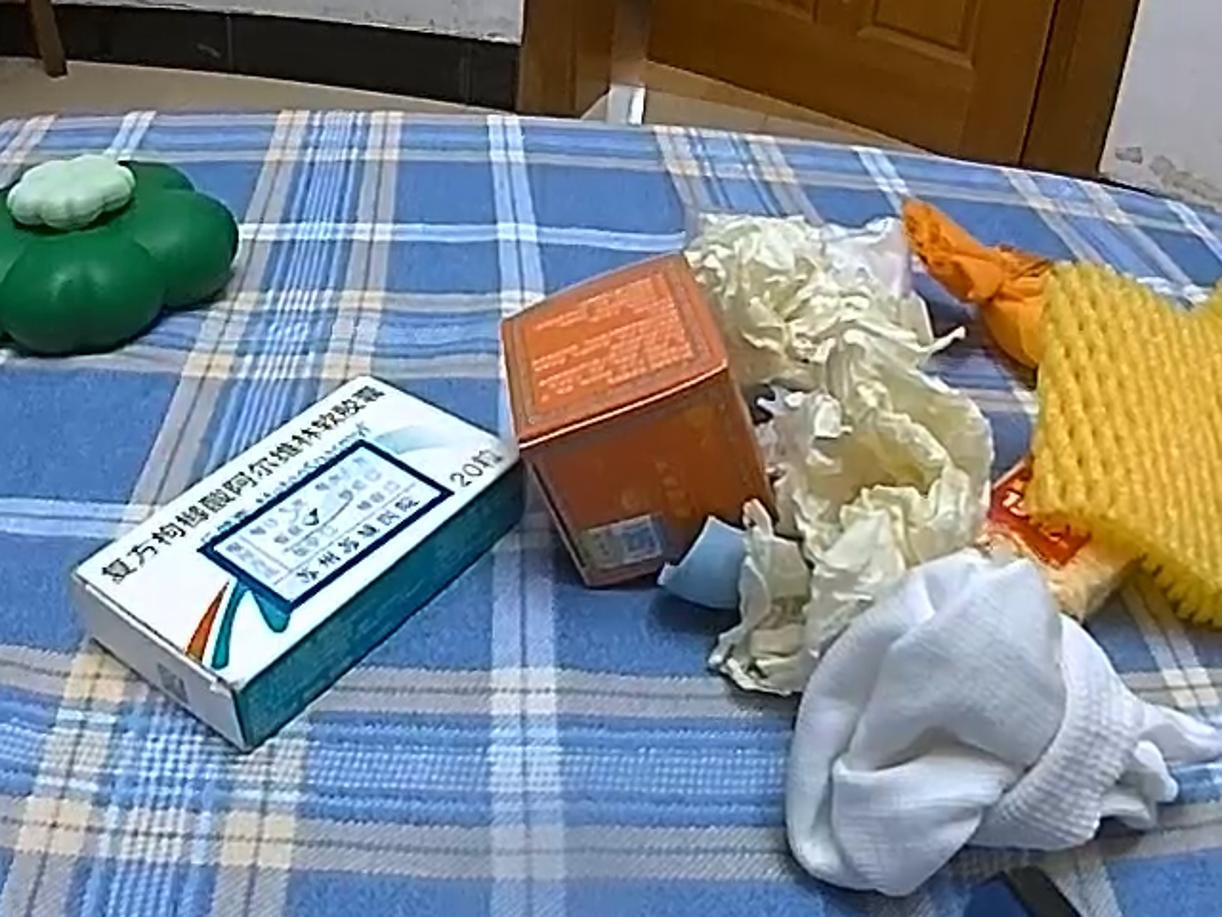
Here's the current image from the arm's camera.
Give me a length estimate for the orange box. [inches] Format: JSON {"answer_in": 2.4}
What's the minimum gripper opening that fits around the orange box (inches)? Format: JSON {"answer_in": 1.7}
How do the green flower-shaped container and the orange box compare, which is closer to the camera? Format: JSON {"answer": "orange box"}
